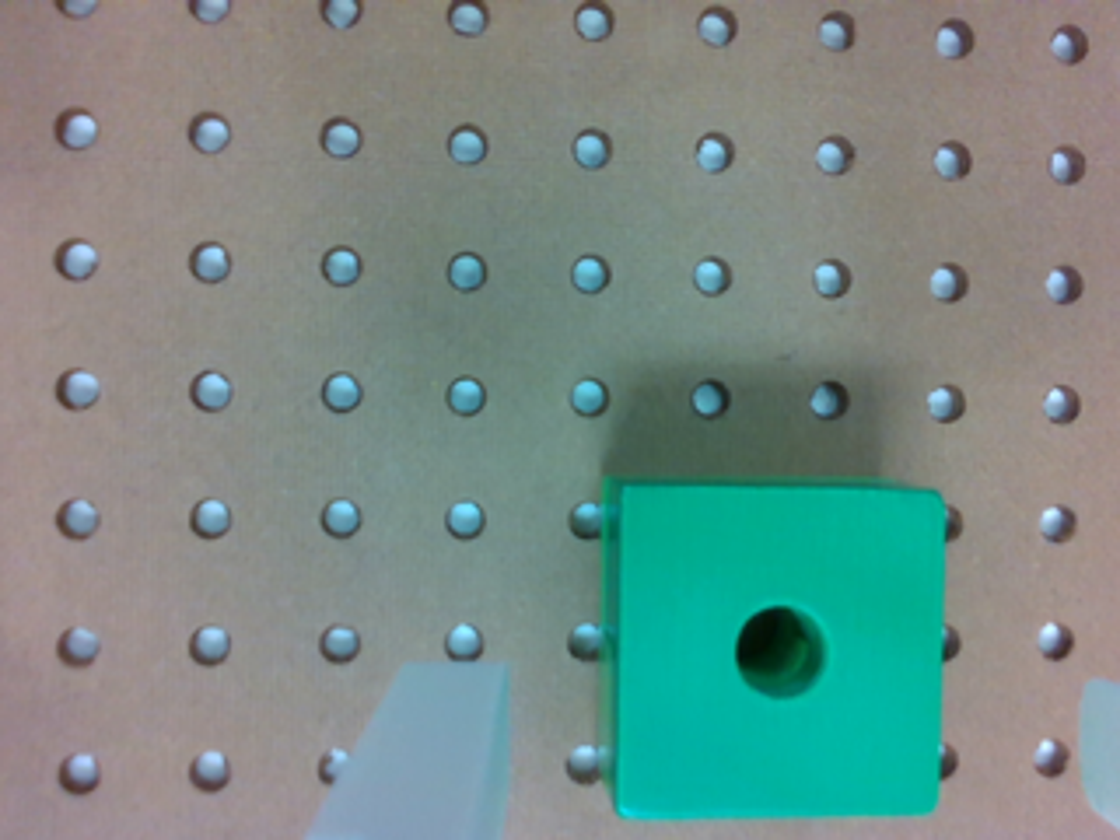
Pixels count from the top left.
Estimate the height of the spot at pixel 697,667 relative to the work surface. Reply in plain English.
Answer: It's 0.031 meters up.
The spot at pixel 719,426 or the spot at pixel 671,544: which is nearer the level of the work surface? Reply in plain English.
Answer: The spot at pixel 719,426 is lower.
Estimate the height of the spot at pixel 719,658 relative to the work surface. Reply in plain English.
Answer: It's 0.031 meters up.
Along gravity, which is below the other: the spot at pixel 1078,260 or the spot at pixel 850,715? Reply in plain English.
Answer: The spot at pixel 1078,260 is lower.
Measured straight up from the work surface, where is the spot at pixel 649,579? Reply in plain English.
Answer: It's 0.031 meters up.
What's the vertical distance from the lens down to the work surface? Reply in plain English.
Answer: It's 0.221 meters up.
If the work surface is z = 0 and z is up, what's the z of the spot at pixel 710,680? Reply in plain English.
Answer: Its height is 0.031 meters.
